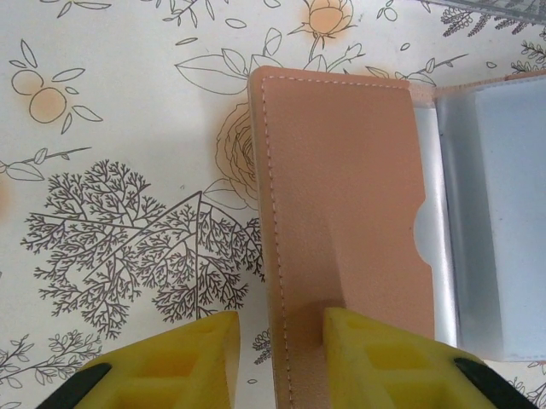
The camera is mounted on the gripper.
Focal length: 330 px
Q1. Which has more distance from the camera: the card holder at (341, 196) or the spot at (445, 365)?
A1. The card holder at (341, 196)

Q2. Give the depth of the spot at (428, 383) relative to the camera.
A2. 5.8 cm

